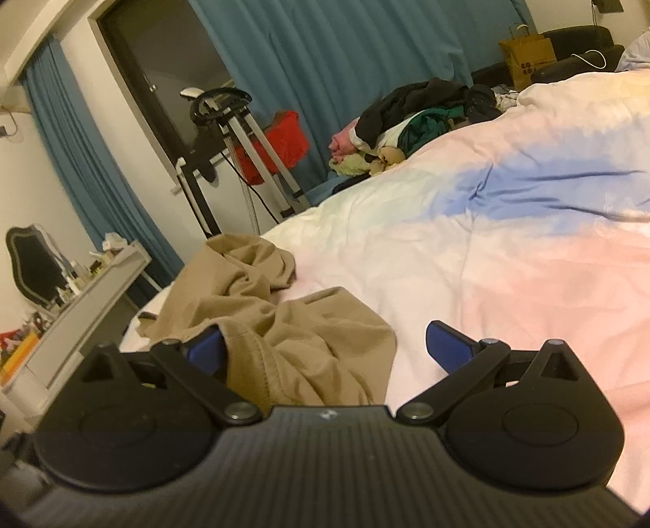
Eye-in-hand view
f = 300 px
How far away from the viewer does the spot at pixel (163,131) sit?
160.1 cm

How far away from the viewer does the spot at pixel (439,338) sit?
12.0 cm

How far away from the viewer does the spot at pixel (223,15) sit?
113.9 cm

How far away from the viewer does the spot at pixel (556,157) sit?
31.1 cm

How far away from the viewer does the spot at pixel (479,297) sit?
22.7 cm

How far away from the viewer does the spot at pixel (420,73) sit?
134.5 cm

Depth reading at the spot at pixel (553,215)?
24.8 cm

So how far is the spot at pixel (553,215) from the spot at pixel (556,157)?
13.4 cm

